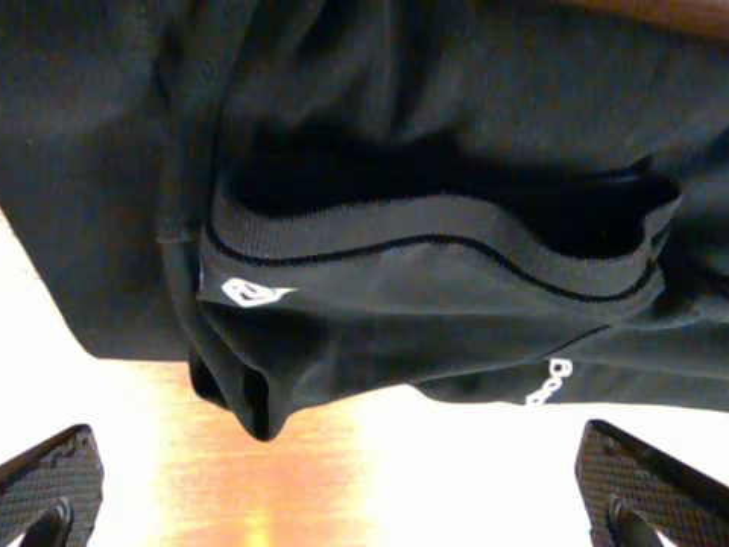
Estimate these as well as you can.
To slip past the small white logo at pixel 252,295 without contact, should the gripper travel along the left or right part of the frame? Right.
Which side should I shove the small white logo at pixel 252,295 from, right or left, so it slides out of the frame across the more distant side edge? Left.
